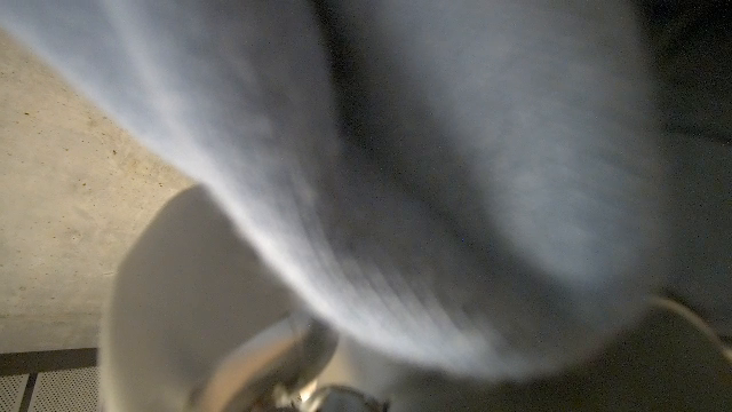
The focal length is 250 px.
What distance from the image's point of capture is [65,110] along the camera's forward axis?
0.672 meters

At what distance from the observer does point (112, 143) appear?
76.2 centimetres

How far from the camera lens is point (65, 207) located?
2.575 feet

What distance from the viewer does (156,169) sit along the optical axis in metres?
0.857

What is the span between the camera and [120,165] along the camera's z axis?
79.9 centimetres
